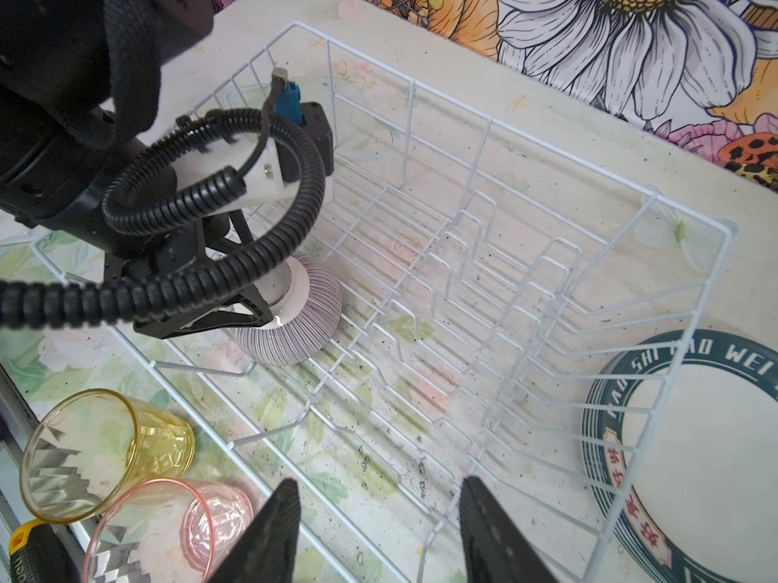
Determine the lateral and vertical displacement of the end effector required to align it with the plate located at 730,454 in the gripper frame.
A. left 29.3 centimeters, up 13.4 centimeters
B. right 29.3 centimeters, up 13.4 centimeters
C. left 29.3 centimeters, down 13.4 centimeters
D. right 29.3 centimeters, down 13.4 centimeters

D

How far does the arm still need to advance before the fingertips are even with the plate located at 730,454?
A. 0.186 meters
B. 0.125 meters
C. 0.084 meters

B

